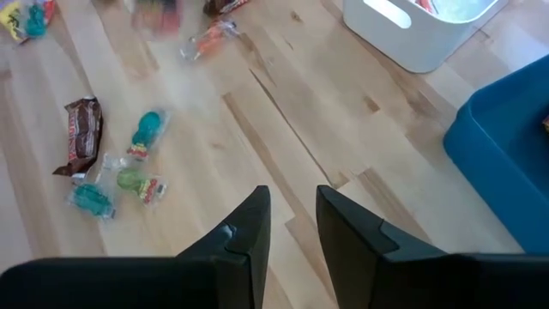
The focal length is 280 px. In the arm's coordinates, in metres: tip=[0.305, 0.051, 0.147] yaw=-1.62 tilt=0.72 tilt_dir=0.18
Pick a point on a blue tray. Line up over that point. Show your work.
Blue tray: at (509, 171)
Going straight down, the gripper lands at: (318, 229)
Offset right in the image ≈ 0.136 m
Offset up in the image ≈ 0.035 m
Image right, in the arm's axes = (cos(yaw), sin(yaw)) = (cos(-1.62), sin(-1.62)) = (-0.049, -0.999)
Image up, in the arm's axes = (-sin(yaw), cos(yaw)) = (0.999, -0.049)
Move = offset right * image right + offset up * image up = 0.136 * (-0.049, -0.999) + 0.035 * (0.999, -0.049) = (0.028, -0.138) m
New position = tip + move = (0.305, 0.051) + (0.028, -0.138) = (0.333, -0.087) m
Length of the move = sqrt(0.028^2 + (-0.138)^2) = 0.141 m
Lined up before the move (within 0.02 m)? 0.141 >= 0.02, so no
